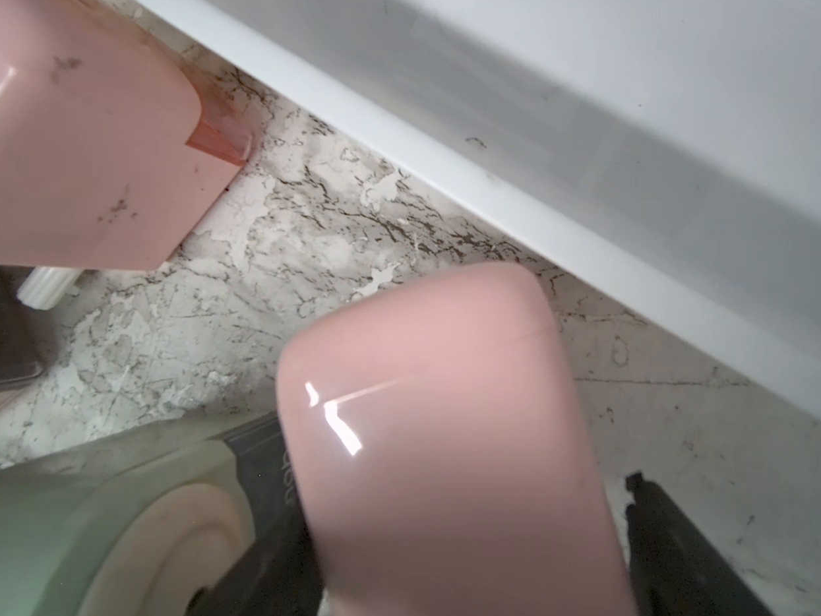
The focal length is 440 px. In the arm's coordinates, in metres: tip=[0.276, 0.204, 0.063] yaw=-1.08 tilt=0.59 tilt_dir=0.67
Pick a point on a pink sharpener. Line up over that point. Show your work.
Pink sharpener: pixel (442, 431)
Spot straight below the gripper: (479, 517)
Offset right in the picture ~ -0.003 m
Offset up in the picture ~ 0.022 m
Picture right, in the arm's axes = (cos(yaw), sin(yaw)) = (cos(-1.08), sin(-1.08)) = (0.471, -0.882)
Picture up, in the arm's axes = (-sin(yaw), cos(yaw)) = (0.882, 0.471)
Move = offset right * picture right + offset up * picture up = -0.003 * (0.471, -0.882) + 0.022 * (0.882, 0.471) = (0.018, 0.013) m
New position = tip + move = (0.276, 0.204) + (0.018, 0.013) = (0.294, 0.217) m
Length of the move = sqrt(0.018**2 + 0.013**2) = 0.022 m
Lined up before moving (within 0.02 m)? 0.022 >= 0.02, so no
